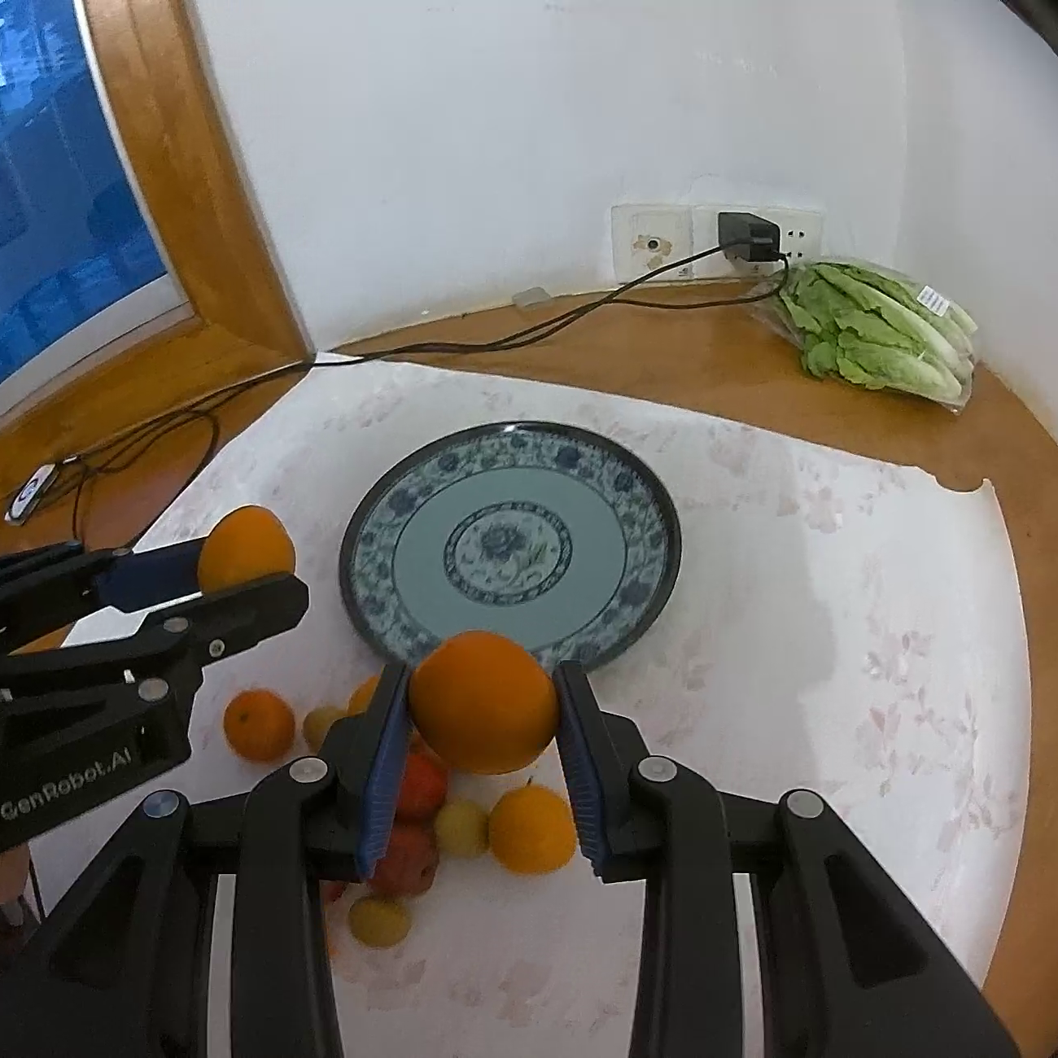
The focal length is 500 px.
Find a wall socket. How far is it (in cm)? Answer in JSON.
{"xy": [649, 237], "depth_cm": 42.3}
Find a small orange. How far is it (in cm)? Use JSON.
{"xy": [247, 545], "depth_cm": 14.5}
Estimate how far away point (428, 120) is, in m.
0.324
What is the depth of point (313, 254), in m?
0.405
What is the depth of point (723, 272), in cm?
44.9
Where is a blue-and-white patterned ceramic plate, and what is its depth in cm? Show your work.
Pixel: (536, 534)
Edge pixels: (344, 537), (679, 551)
Span in pixels = √((679 - 344)² + (551 - 537)²) = 335 px
True span ≈ 17.5 cm
Distance from the camera = focal length · true span / span in pixels = 500 · 17.5 / 335 = 26.1 cm
